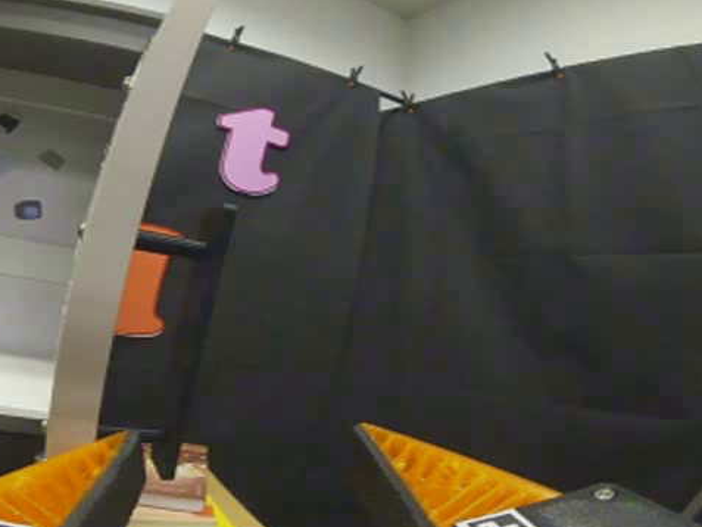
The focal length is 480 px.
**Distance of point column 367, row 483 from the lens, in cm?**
12.8 centimetres.

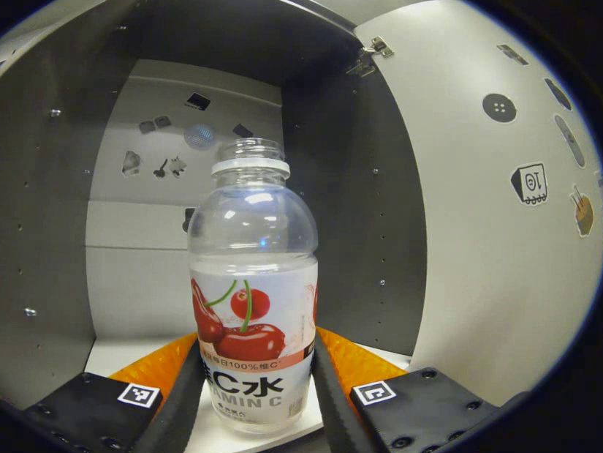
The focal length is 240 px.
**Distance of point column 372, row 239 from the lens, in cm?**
31.4 centimetres.

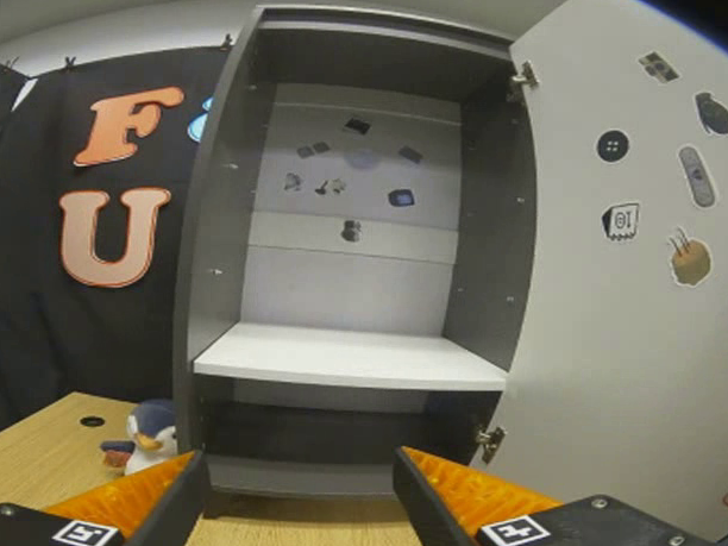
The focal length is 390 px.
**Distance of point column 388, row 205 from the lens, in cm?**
79.5 centimetres.

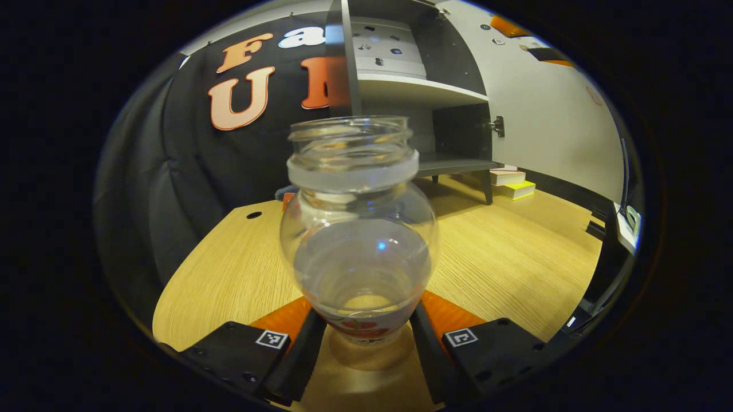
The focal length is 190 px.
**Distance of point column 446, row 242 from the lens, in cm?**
30.5 centimetres.

